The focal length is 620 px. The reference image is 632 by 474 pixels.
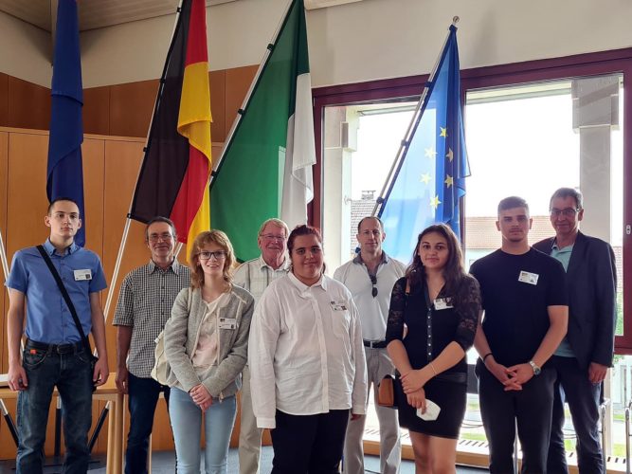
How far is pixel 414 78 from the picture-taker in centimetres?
450

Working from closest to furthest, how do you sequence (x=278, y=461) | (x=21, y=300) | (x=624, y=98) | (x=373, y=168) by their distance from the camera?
1. (x=278, y=461)
2. (x=21, y=300)
3. (x=624, y=98)
4. (x=373, y=168)

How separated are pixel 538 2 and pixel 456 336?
8.74ft

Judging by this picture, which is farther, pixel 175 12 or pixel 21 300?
pixel 175 12

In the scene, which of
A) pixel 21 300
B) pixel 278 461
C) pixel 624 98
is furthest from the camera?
pixel 624 98

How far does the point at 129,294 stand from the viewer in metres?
3.09

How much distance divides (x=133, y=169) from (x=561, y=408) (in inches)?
130

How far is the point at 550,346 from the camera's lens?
2689 mm

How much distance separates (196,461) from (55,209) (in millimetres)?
1361

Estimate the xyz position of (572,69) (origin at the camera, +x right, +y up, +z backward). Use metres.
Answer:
(1.68, 1.09, -4.06)

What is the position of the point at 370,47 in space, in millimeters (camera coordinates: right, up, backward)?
(403, 1411, -4629)

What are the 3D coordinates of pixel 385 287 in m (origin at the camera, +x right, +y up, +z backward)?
(0.40, -0.29, -3.55)

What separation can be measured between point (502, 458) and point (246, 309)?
1.28m

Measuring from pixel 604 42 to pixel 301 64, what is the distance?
1971 mm

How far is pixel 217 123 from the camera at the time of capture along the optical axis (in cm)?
495

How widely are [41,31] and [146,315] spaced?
3464 millimetres

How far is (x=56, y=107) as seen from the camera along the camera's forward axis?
3.84 metres

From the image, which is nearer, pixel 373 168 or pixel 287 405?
pixel 287 405

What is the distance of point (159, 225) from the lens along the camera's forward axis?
3.13 m

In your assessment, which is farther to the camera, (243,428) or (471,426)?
(471,426)

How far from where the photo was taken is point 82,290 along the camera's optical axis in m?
3.06

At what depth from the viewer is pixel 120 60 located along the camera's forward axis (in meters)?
5.35

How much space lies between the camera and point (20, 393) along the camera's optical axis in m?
2.93
